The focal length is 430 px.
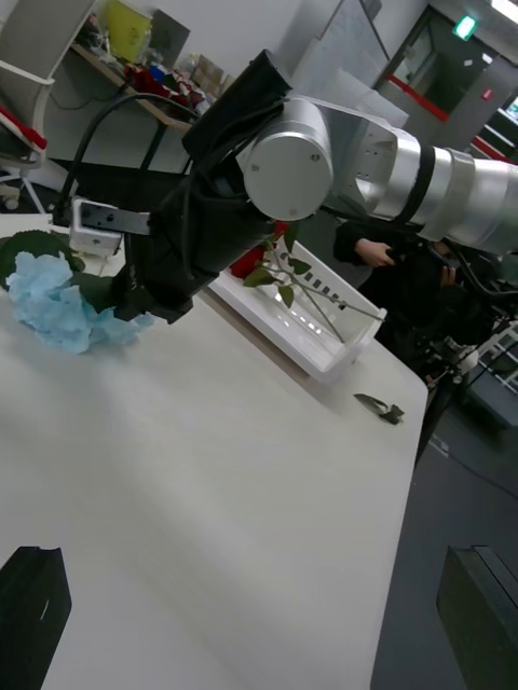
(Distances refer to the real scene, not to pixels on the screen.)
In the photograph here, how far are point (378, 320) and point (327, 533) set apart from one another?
1.461 feet

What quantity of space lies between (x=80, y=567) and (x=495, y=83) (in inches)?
226.76

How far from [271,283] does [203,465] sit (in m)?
0.497

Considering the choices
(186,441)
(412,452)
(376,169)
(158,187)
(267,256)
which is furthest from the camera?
(158,187)

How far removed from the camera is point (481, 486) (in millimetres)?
2564

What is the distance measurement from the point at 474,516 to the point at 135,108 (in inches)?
125.60

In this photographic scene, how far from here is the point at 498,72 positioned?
4433mm

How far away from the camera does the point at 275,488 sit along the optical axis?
520 millimetres

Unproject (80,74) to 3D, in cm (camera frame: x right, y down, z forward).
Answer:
(-95.6, -147.0, 226.9)

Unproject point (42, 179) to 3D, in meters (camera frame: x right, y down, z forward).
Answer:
(-1.127, -0.875, 2.210)

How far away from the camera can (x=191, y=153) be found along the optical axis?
33.3 cm

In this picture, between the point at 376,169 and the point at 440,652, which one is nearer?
the point at 376,169

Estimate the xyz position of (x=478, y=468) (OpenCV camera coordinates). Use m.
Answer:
(1.445, 0.805, 2.735)

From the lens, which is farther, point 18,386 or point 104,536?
point 18,386

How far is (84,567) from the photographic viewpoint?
1.106 feet

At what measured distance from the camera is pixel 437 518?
2.076m

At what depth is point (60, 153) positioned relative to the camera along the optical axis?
2.518 m

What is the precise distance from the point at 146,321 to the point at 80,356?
0.292 feet

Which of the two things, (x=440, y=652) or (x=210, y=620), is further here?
(x=440, y=652)

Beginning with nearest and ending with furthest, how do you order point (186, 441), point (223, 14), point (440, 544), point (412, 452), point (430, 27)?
1. point (186, 441)
2. point (412, 452)
3. point (440, 544)
4. point (223, 14)
5. point (430, 27)

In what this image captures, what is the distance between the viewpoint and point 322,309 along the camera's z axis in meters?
0.956

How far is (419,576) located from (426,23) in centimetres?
545.3

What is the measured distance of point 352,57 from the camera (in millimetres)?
3944
